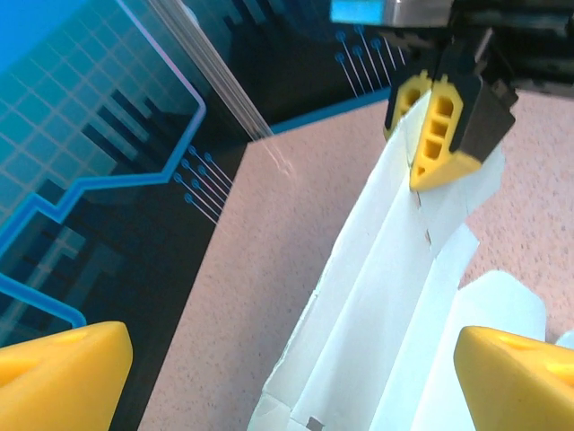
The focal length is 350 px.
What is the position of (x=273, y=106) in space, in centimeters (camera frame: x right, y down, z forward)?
(-3.3, -25.6, 82.2)

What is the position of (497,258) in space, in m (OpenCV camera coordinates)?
(0.240, 0.049, 0.395)

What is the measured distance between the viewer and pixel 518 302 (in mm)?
293

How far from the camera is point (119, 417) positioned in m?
0.481

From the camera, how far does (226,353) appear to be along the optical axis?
506mm

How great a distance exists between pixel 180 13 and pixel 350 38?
330 millimetres

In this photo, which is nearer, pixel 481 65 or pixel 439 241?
pixel 481 65

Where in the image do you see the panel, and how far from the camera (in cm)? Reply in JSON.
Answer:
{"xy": [377, 296], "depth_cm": 20.1}

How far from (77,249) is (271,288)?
0.916 ft

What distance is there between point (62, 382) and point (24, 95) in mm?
520

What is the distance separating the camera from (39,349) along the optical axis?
7.4 cm

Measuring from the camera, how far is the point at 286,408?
152 millimetres

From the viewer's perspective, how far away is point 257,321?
0.512 metres

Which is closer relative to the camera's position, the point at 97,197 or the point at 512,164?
the point at 512,164

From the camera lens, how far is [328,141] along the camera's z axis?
0.693m

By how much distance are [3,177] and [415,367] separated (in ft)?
1.614

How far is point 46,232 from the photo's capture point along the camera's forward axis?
44.8cm

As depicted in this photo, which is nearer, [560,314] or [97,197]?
[560,314]
